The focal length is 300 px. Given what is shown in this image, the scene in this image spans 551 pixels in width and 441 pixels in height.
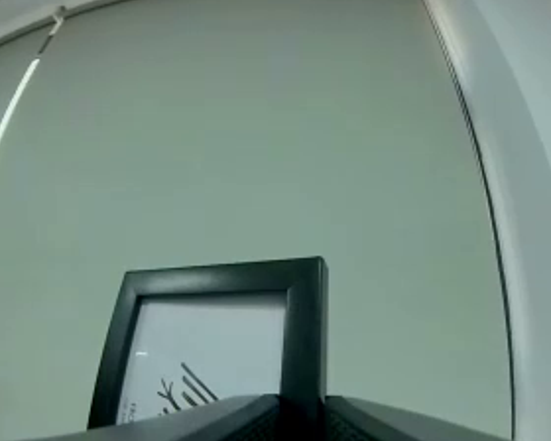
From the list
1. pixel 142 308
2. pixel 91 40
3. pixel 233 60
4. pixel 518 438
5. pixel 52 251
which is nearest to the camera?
pixel 142 308

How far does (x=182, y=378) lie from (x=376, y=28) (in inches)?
47.16

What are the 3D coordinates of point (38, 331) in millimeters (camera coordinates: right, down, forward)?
(-662, 288, 673)

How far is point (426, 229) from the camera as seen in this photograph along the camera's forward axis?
0.673 meters

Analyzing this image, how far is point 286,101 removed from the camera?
0.845 metres

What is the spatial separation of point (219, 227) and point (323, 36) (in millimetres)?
751

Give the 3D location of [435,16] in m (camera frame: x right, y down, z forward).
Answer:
(0.599, -0.809, 0.951)

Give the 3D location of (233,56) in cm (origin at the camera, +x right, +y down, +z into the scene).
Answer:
(-14.6, -54.9, 94.0)

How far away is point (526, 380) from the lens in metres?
0.487

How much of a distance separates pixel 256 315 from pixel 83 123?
1082 millimetres

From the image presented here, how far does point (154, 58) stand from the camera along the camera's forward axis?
981 mm

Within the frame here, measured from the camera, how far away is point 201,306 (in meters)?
0.129

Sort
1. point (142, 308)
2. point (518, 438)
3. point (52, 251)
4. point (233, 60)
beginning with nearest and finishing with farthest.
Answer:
point (142, 308), point (518, 438), point (52, 251), point (233, 60)

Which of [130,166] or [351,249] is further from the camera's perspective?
[130,166]

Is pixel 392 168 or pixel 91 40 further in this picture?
pixel 91 40

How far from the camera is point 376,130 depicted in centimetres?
78.5

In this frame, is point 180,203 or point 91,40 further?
point 91,40

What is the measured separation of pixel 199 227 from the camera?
729 mm

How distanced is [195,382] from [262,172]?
2.232 feet

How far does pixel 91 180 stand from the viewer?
81.8 cm

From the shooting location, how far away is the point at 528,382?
480 mm

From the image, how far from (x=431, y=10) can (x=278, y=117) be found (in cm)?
82.8

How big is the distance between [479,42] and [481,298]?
75.4cm
